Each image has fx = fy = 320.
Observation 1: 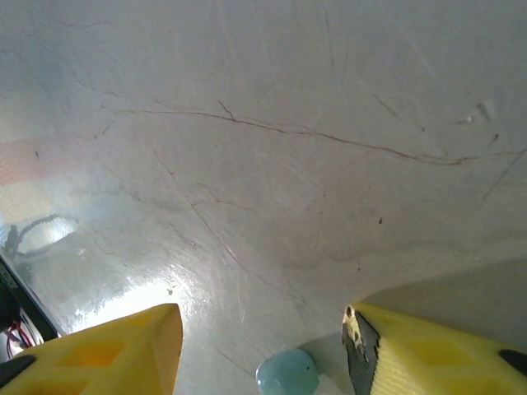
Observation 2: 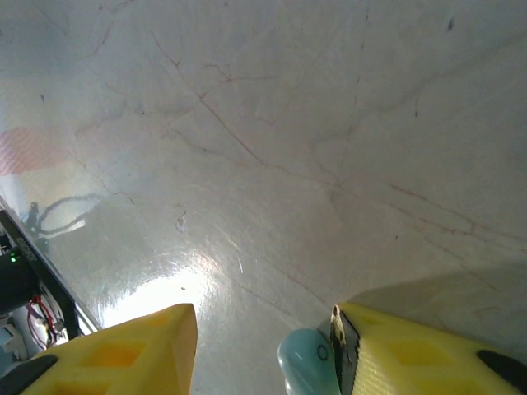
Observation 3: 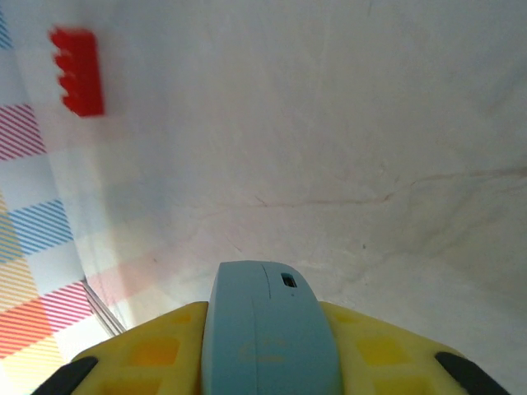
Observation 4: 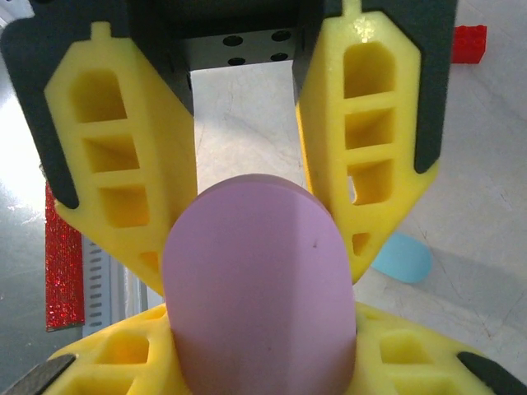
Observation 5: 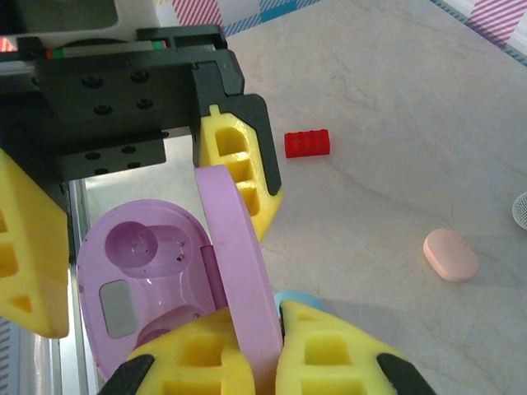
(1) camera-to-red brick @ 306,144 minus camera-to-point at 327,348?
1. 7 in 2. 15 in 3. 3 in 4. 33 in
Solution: 2.
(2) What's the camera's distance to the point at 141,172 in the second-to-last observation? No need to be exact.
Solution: 3 in
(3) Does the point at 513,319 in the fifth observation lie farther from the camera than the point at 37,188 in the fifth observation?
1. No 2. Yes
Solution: 2.
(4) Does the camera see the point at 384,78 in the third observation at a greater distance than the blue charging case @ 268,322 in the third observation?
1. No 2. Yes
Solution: 2.
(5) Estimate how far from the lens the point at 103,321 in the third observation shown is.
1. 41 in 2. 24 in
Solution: 2.
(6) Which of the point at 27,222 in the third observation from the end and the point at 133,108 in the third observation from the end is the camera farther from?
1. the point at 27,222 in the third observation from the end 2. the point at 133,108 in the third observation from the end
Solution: 1.
